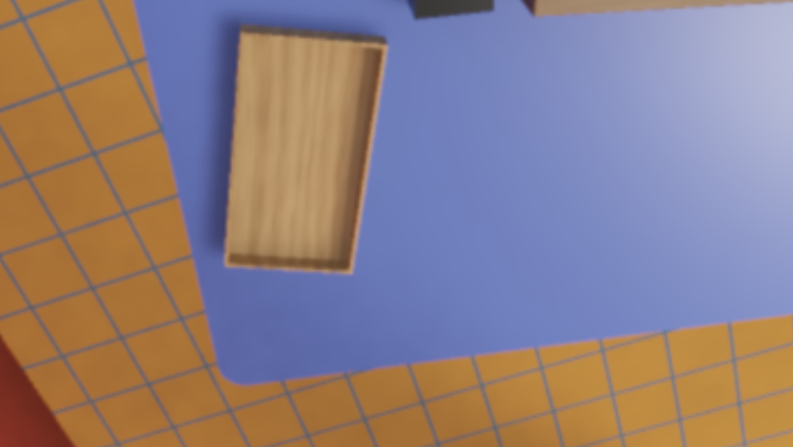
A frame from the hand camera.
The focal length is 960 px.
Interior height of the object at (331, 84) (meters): 0.01
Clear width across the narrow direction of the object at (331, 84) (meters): 0.06
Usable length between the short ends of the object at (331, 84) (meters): 0.11
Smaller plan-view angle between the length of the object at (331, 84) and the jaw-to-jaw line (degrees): 85
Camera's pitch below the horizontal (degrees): 58
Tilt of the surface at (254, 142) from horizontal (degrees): 0
